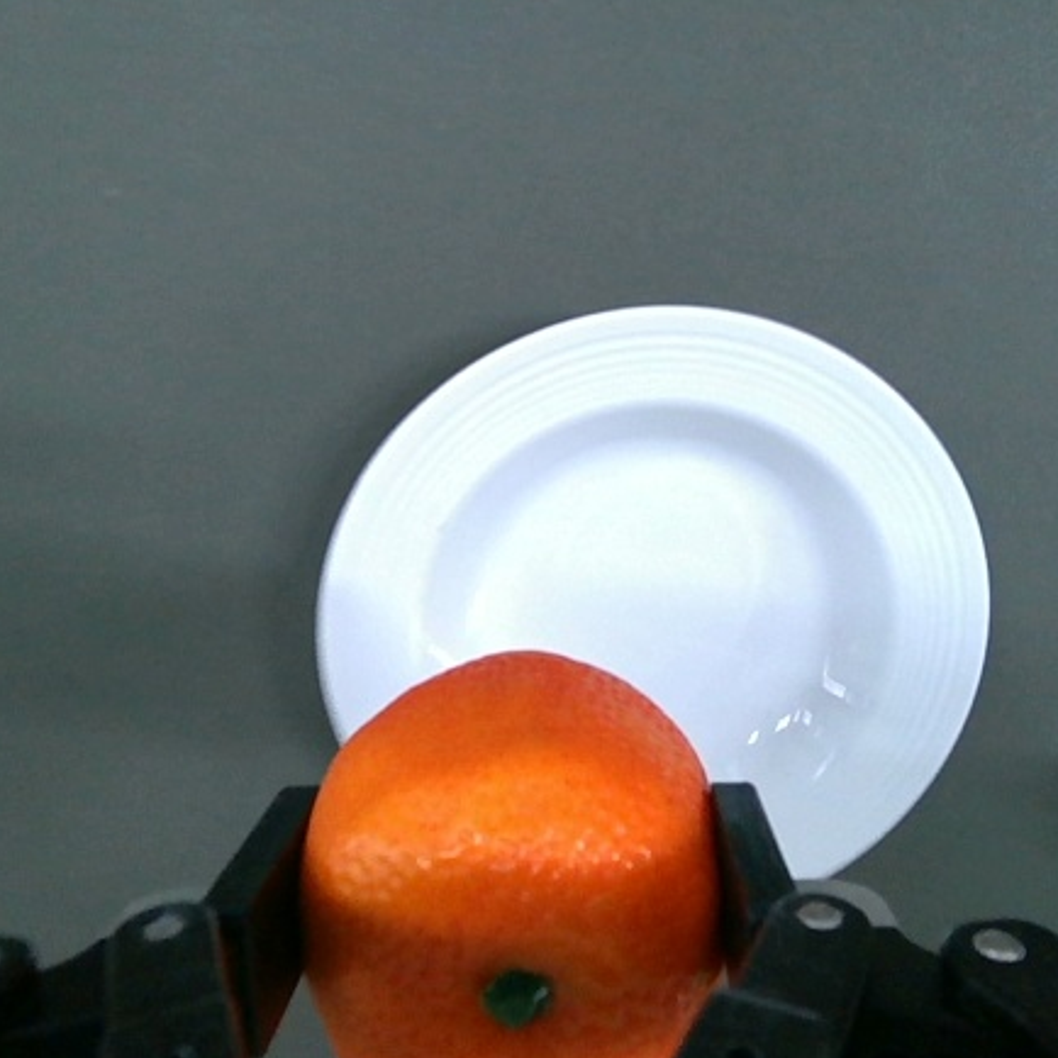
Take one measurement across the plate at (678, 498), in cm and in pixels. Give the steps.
True span ~ 20.6 cm
Edges: (364, 472), (983, 657)
Apparent span = sqrt((983 - 364)**2 + (657 - 472)**2) = 646 px
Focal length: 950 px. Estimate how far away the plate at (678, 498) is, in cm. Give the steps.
Distance from the camera = focal length * true span / apparent span = 950 * 20.6 / 646 = 30.3 cm
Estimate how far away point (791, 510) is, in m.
0.32
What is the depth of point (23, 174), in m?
0.29
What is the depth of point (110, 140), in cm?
29.1
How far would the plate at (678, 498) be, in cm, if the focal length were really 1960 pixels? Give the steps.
Distance from the camera = focal length * true span / apparent span = 1960 * 20.6 / 646 = 62.5 cm
